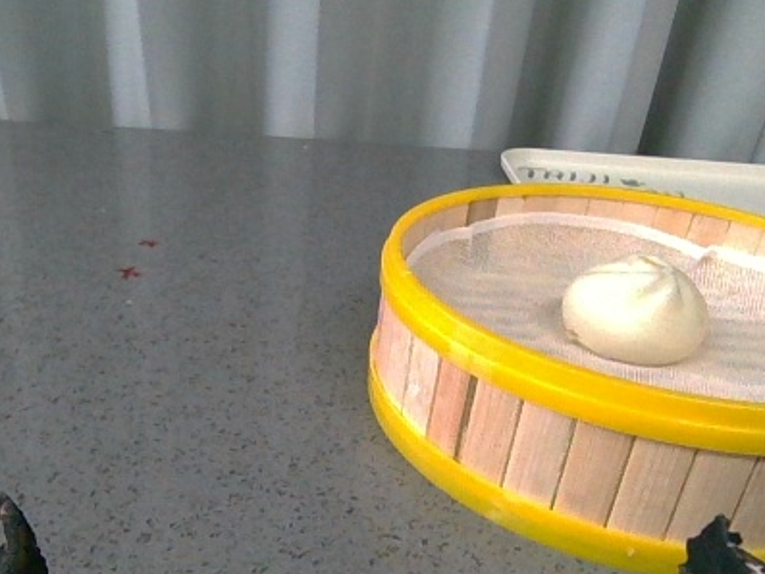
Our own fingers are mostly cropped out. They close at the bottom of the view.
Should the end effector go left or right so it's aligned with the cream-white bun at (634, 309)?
For the cream-white bun at (634, 309), it's right.

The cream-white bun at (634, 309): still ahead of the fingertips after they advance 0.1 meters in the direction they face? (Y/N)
Y

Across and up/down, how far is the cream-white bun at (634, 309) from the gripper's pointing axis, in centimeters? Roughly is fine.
The gripper should go 13 centimeters to the right and 5 centimeters down.

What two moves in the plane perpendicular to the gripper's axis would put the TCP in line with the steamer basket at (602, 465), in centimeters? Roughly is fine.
To line the gripper up with the steamer basket at (602, 465) in its own frame, it should move 9 centimeters to the right and 7 centimeters down.

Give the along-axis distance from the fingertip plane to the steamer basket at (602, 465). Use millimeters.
Around 121 millimeters to go.

